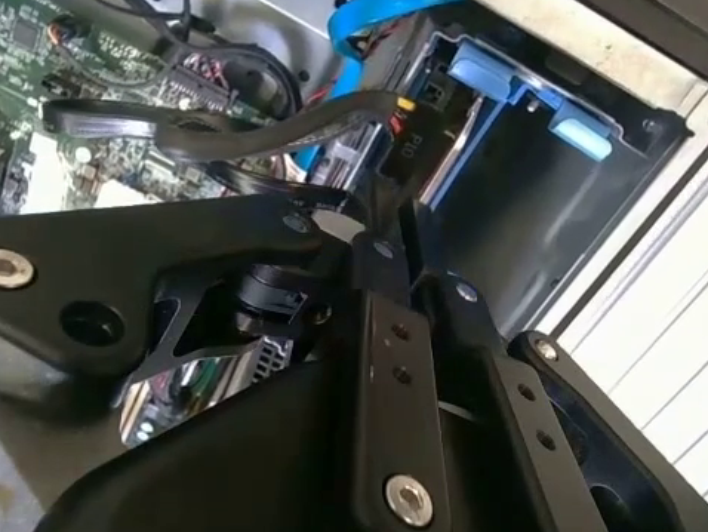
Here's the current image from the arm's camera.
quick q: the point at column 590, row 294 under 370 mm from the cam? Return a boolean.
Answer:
True
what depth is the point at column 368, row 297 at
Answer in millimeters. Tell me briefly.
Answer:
98 mm from the camera.
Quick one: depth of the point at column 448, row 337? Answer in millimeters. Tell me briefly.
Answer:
Close to 111 mm.
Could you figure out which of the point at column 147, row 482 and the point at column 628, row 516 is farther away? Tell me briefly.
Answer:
The point at column 628, row 516, I'd say.
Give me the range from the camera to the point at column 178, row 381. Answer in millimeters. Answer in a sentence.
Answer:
I'd say 313 mm.
